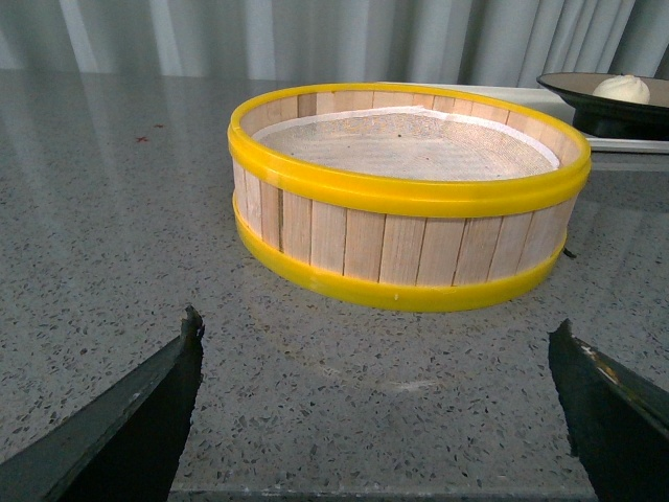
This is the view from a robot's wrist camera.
Distance, please: fingertips to the steamer basket seen at (359, 237).
1: 61.7 centimeters 2: 32.8 centimeters 3: 17.4 centimeters 4: 9.2 centimeters
4
